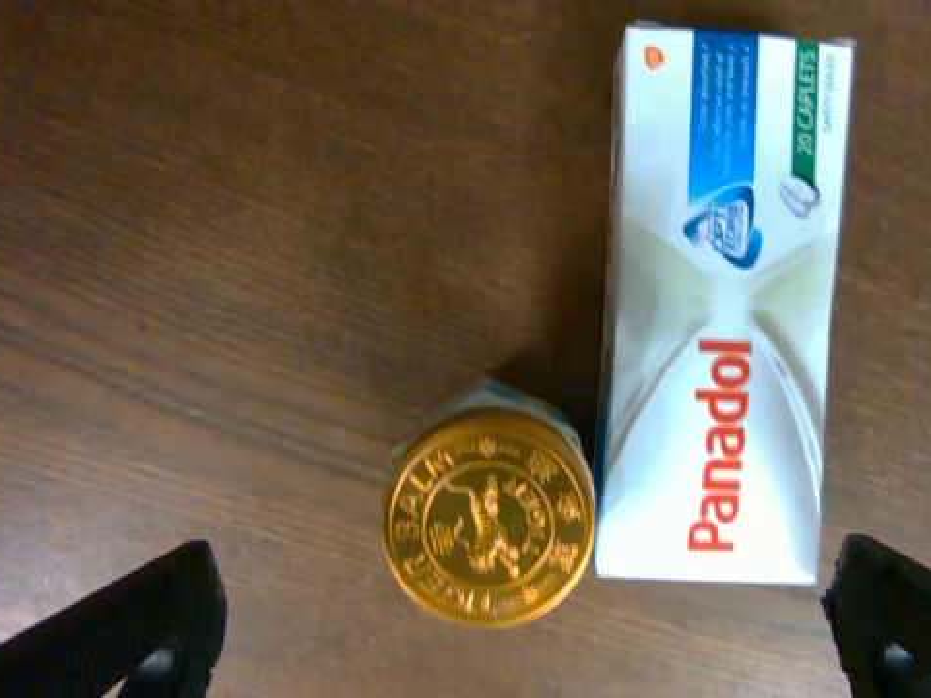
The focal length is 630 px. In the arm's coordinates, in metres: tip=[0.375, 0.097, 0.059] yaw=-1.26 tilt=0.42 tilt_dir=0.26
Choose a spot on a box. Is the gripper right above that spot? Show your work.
Box: at (732, 99)
Spot straight below the gripper: (526, 537)
Gap right in the picture ~ 0.043 m
Gap up in the picture ~ 0.086 m
Picture right, in the arm's axes = (cos(yaw), sin(yaw)) = (cos(-1.26), sin(-1.26)) = (0.306, -0.952)
Picture up, in the arm's axes = (-sin(yaw), cos(yaw)) = (0.952, 0.306)
Move = gap right * picture right + gap up * picture up = 0.043 * (0.306, -0.952) + 0.086 * (0.952, 0.306) = (0.095, -0.015) m
Target = tip + move = (0.375, 0.097) + (0.095, -0.015) = (0.470, 0.082) m
Length of the move = sqrt(0.095**2 + (-0.015)**2) = 0.096 m
Lined up (within 0.02 m)? 0.096 >= 0.02, so no
